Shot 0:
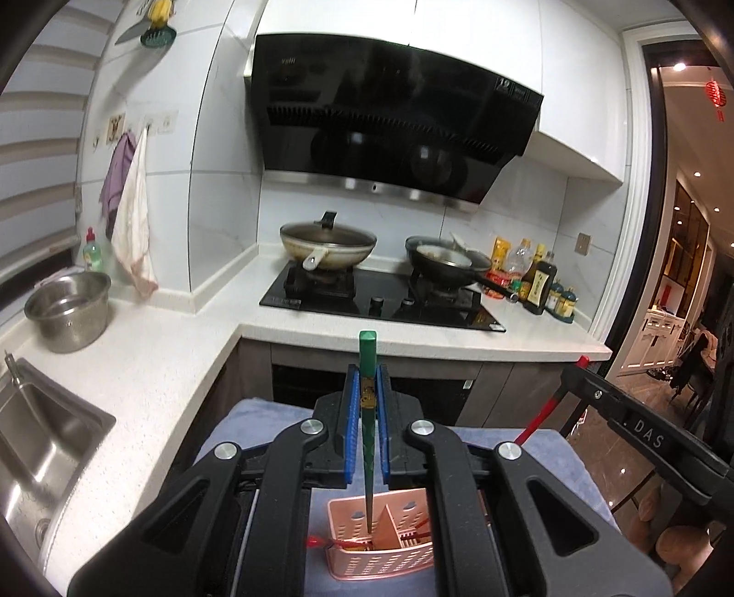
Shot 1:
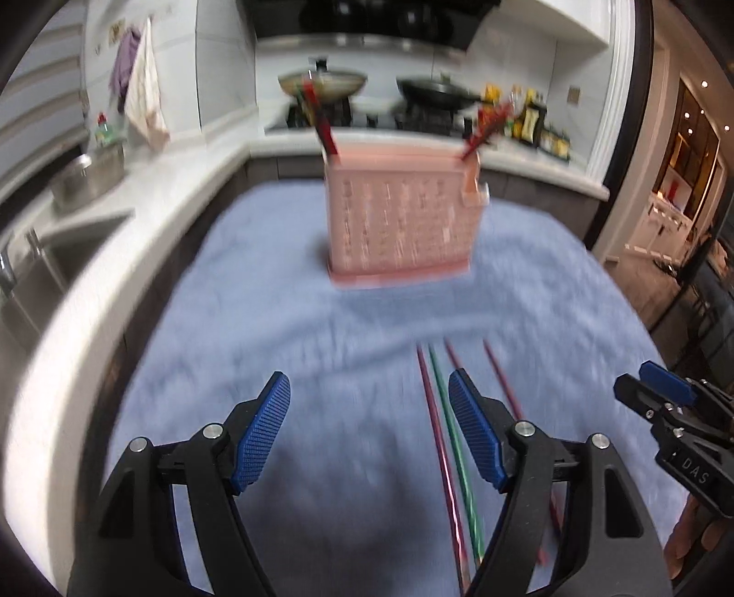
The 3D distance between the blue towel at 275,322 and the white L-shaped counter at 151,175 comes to 23.2 inches.
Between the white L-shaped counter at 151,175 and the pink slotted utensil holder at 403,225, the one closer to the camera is the pink slotted utensil holder.
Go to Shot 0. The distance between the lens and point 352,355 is 28.1 inches.
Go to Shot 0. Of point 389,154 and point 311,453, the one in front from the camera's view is point 311,453.
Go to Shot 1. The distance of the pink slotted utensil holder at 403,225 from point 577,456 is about 10.3 inches.
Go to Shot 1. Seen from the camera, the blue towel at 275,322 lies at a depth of 11.1 inches.
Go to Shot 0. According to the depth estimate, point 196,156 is 20.3 inches from the camera.
